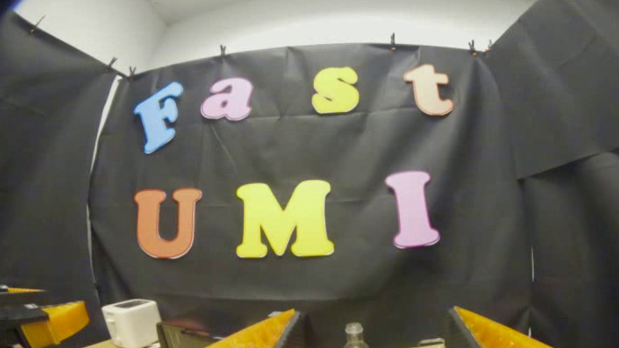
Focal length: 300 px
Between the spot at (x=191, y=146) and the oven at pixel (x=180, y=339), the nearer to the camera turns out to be the oven at pixel (x=180, y=339).
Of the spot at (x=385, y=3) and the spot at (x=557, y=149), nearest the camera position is the spot at (x=557, y=149).
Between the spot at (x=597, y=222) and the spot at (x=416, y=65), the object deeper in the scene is the spot at (x=416, y=65).
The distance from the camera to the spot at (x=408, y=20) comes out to 1618mm.
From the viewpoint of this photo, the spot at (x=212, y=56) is 1403mm away.
